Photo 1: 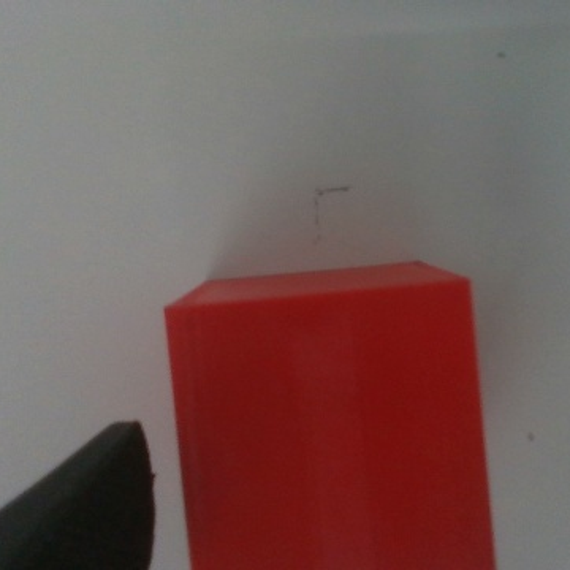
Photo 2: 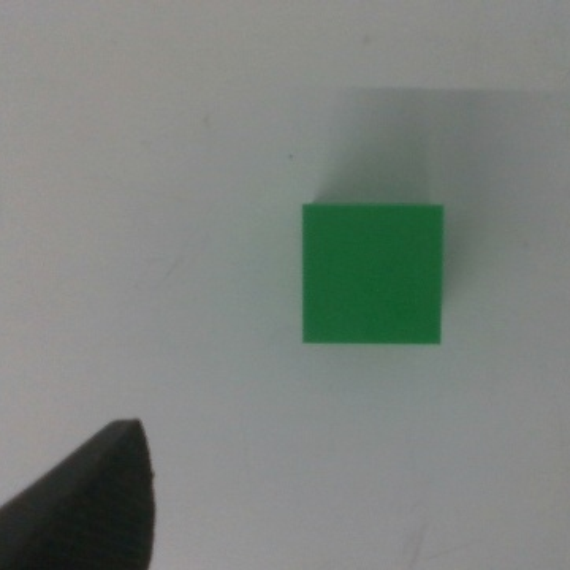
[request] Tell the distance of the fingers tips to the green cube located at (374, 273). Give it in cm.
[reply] 12.9 cm
